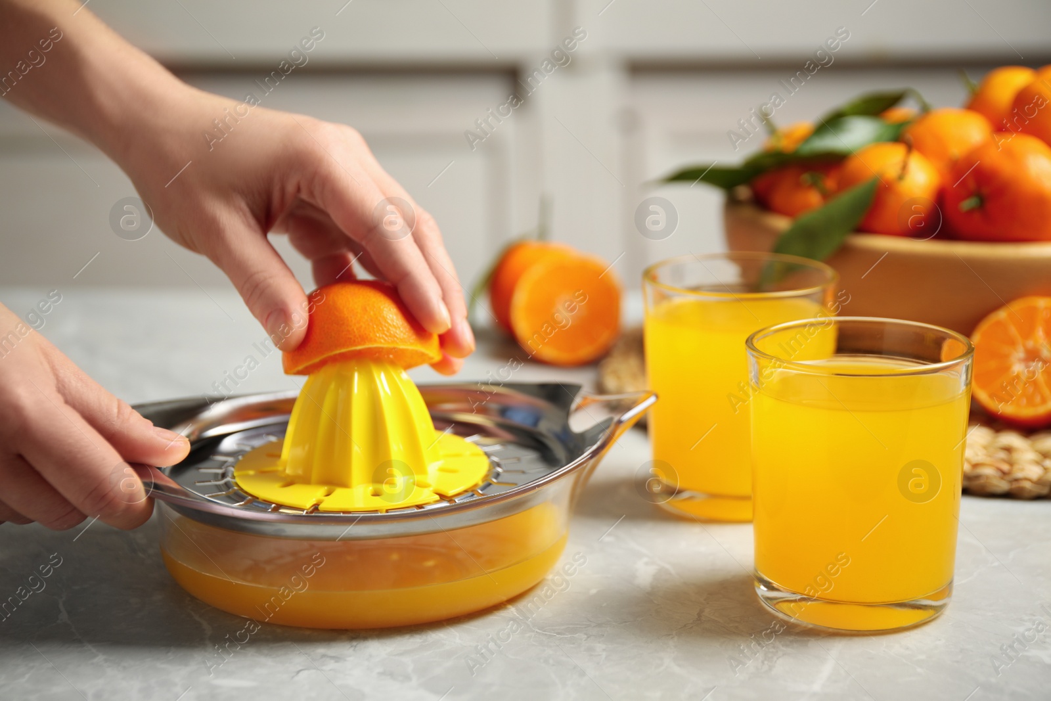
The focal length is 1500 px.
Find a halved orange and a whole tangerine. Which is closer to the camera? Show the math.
Halved orange: pixel (360, 330), depth ≈ 54.8 cm
Whole tangerine: pixel (893, 187), depth ≈ 69.2 cm
Comparison: 54.8 < 69.2
Answer: halved orange
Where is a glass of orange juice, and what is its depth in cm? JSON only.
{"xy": [856, 469], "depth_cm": 50.0}
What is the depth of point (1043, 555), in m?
0.569
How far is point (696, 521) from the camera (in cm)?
61.0
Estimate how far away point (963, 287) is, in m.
0.681
